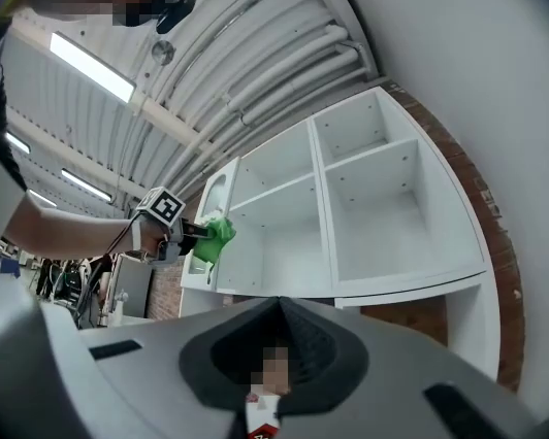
Prompt: What is the distance between the camera and the cloth seen at column 216, row 236?
Response: 422 millimetres

Prompt: Are the camera and point column 196, row 300 separated by more than 900 millimetres?
Response: No

Prompt: Give the depth of point column 230, row 198 relative to the camera.
Response: 675 millimetres

Prompt: Point column 183, row 124 to the cloth seen at column 216, row 236, how far?
Response: 1910 millimetres

Prompt: Which one is more distant from the lens: point column 244, row 160 or point column 183, row 124?
Response: Point column 183, row 124

Prompt: Is point column 152, row 116 more remote from the camera than point column 239, row 206?
Response: Yes

